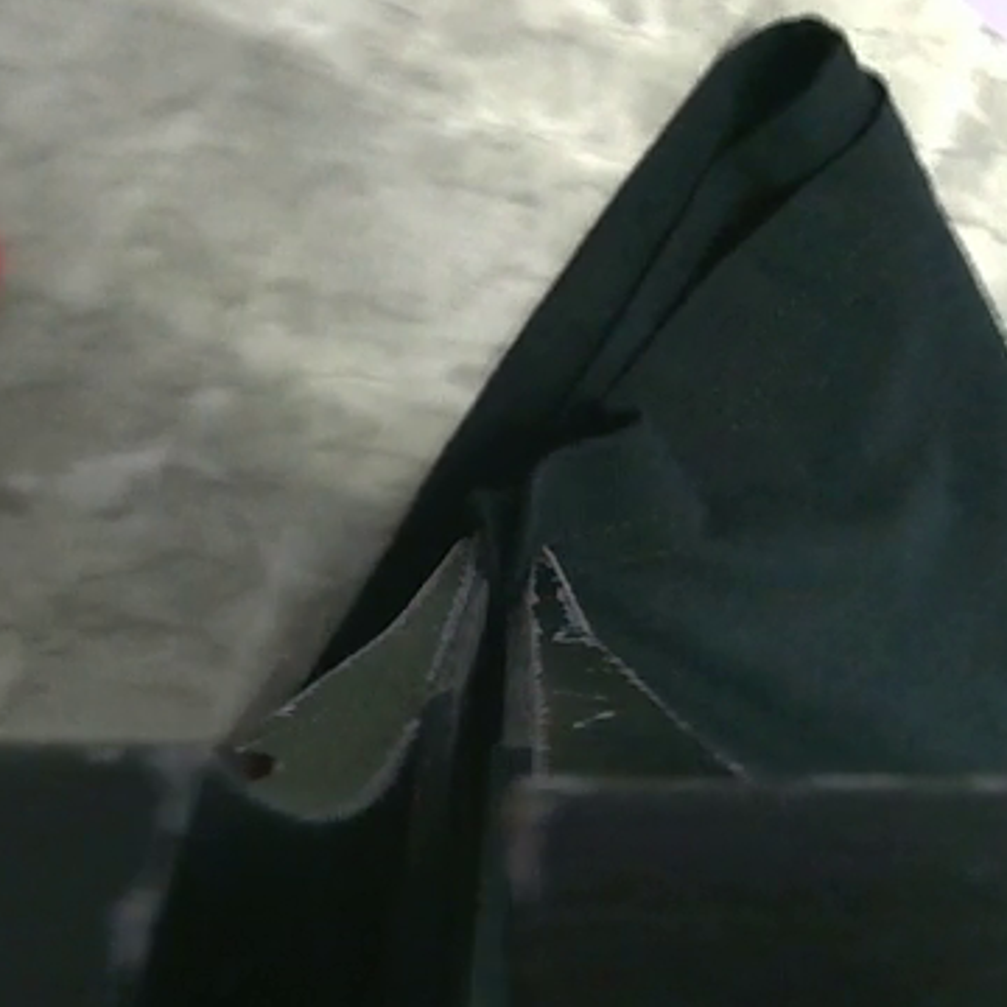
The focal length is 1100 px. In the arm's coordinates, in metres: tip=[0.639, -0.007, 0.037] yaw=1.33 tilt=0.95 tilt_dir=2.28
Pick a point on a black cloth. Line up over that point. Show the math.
Black cloth: pixel (762, 429)
Going straight down, the gripper lands at: (447, 546)
Gap right in the picture ≈ 0.066 m
Gap up in the picture ≈ 0.012 m
Picture right, in the arm's axes = (cos(yaw), sin(yaw)) = (cos(1.33), sin(1.33)) = (0.238, 0.971)
Picture up, in the arm's axes = (-sin(yaw), cos(yaw)) = (-0.971, 0.238)
Move = gap right * picture right + gap up * picture up = 0.066 * (0.238, 0.971) + 0.012 * (-0.971, 0.238) = (0.004, 0.067) m
Target = tip + move = (0.639, -0.007) + (0.004, 0.067) = (0.643, 0.060) m
Length of the move = sqrt(0.004^2 + 0.067^2) = 0.067 m
Lined up before the move (within 0.02 m)? 0.067 >= 0.02, so no
